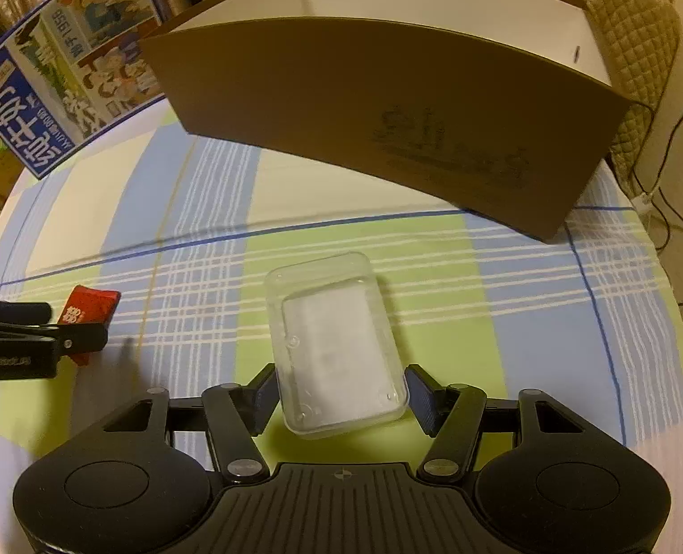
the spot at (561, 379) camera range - 15.0 cm
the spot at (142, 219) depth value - 24.6 cm
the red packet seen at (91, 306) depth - 19.7 cm
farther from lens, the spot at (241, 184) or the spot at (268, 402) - The spot at (241, 184)
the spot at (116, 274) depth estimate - 22.4 cm
